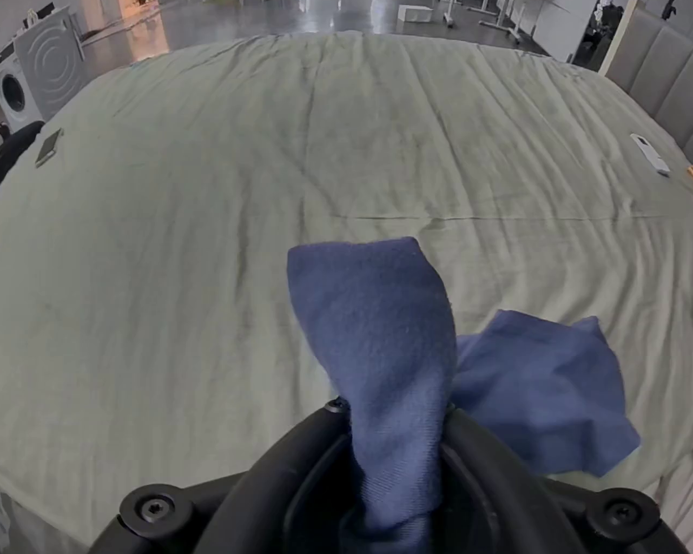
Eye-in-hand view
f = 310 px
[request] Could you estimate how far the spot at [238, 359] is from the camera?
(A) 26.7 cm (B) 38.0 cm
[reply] (A) 26.7 cm
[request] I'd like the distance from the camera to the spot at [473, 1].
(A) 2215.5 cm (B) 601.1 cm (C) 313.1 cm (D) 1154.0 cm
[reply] (C) 313.1 cm
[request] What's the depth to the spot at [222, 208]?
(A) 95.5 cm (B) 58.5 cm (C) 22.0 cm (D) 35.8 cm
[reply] (D) 35.8 cm
